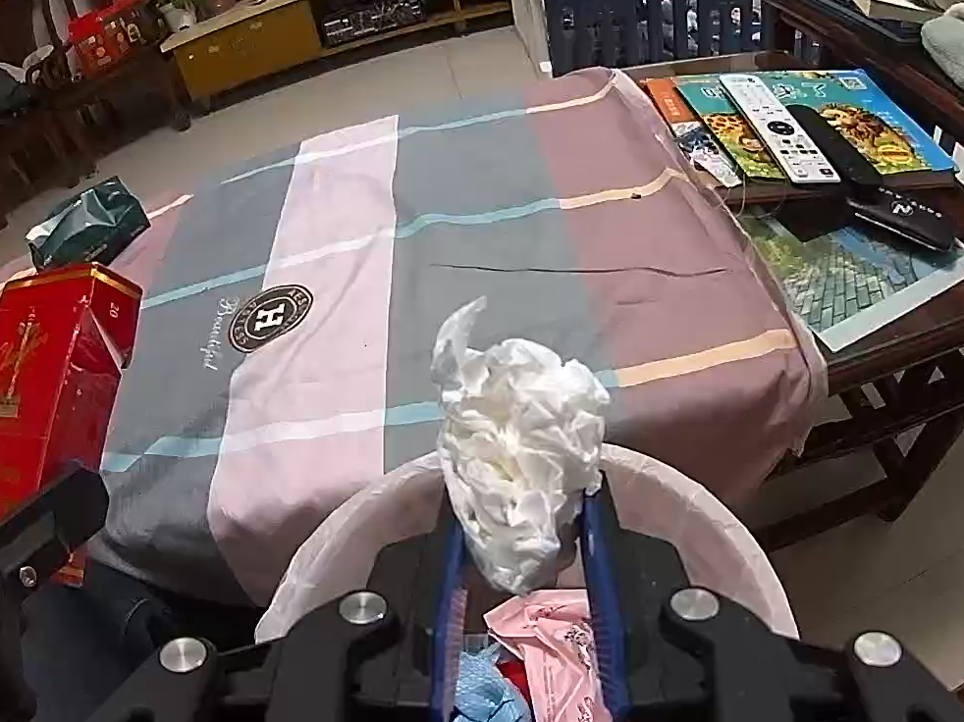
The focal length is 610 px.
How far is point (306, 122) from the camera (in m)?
1.952
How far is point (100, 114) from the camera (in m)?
2.268
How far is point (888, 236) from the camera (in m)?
0.458
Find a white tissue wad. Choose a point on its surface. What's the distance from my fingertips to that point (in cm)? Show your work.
Where the fingertips would meet: at (536, 506), depth: about 12.9 cm
White tissue wad: at (519, 444), depth: about 11.1 cm
Forward = object depth - fingertip depth = 11.1 - 12.9 = -1.8 cm
Right of the fingertips: about -0.3 cm
Down from the fingertips: about -1.7 cm
Distance = sqrt(forward^2 + right^2 + down^2) = sqrt((-1.8)^2 + (-0.3)^2 + (-1.7)^2) = 2.5 cm
